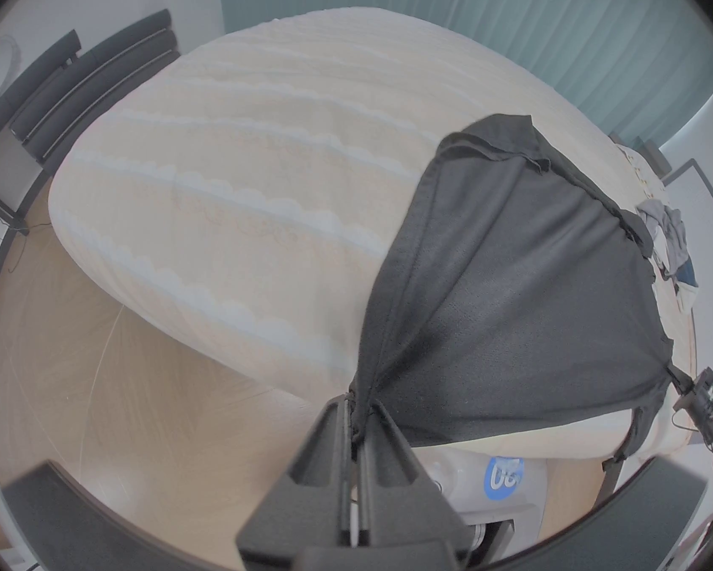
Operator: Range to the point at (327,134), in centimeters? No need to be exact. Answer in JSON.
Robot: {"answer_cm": 17}
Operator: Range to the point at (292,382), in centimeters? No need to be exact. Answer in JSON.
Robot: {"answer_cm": 13}
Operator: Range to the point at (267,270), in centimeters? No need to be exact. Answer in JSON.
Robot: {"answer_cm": 13}
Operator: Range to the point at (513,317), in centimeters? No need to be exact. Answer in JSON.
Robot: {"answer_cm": 15}
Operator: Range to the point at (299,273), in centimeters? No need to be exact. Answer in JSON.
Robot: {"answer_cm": 13}
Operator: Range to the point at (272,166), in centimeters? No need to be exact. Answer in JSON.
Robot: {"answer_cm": 15}
